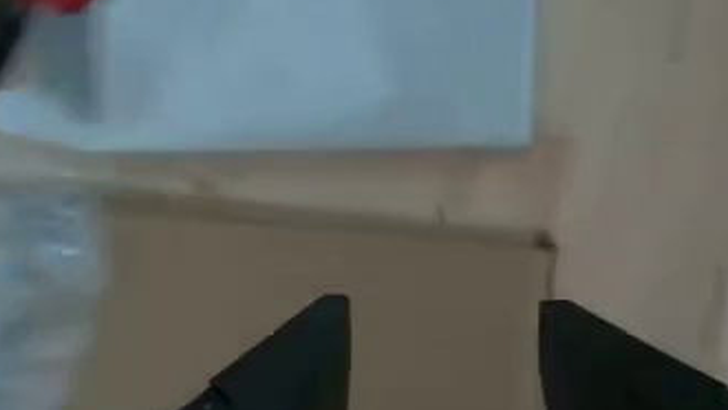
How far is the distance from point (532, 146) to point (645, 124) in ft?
0.197

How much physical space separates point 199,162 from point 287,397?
0.377 meters

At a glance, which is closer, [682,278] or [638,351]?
[638,351]

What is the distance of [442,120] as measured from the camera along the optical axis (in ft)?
1.327

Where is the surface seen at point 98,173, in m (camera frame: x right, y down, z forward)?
(-0.166, -0.020, 0.451)

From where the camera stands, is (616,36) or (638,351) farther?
(616,36)

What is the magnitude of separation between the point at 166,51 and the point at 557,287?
0.289 metres

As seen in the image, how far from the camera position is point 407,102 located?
41.5cm

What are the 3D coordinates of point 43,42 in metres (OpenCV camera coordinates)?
(-0.225, -0.114, 0.506)

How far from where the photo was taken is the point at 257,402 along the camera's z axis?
0.236 feet

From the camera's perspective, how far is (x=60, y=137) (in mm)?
469

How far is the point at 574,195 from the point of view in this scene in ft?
1.216

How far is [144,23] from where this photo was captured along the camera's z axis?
0.481m

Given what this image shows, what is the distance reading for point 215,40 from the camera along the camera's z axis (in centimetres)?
46.3

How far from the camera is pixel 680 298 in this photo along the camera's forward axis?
0.339 metres

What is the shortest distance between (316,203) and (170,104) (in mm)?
124

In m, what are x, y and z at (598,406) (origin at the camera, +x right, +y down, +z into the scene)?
(0.028, 0.024, 0.083)

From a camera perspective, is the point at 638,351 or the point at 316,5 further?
the point at 316,5

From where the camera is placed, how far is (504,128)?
0.394m

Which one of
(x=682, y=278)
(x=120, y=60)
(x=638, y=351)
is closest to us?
(x=638, y=351)

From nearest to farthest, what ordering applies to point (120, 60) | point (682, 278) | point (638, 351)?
1. point (638, 351)
2. point (682, 278)
3. point (120, 60)

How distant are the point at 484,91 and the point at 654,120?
9.3 cm

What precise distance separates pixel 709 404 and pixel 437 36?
0.376 metres
